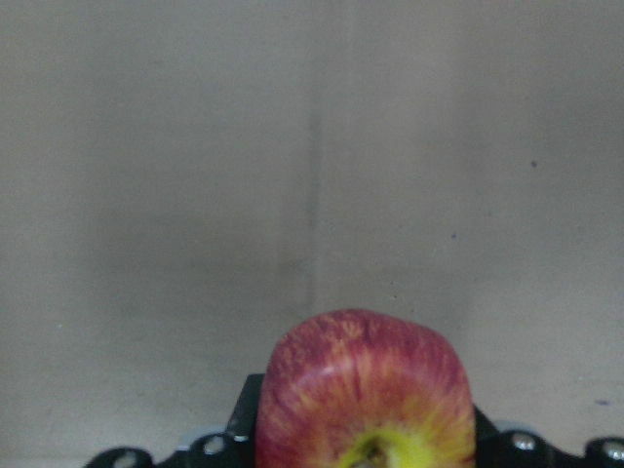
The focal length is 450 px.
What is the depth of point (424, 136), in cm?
19.2
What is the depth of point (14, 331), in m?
0.185
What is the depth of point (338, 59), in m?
0.189
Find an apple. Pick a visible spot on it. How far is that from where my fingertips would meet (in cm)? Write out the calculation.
Where the fingertips would meet: pixel (347, 398), depth ≈ 16.0 cm
Apple: pixel (365, 390), depth ≈ 12.2 cm
Forward = object depth − fingertip depth = 12.2 − 16.0 = -3.8 cm
Right of the fingertips ≈ 0.2 cm
Down from the fingertips ≈ -1.6 cm
Distance = √(forward² + right² + down²) = √((-3.8)² + 0.2² + (-1.6)²) = 4.1 cm
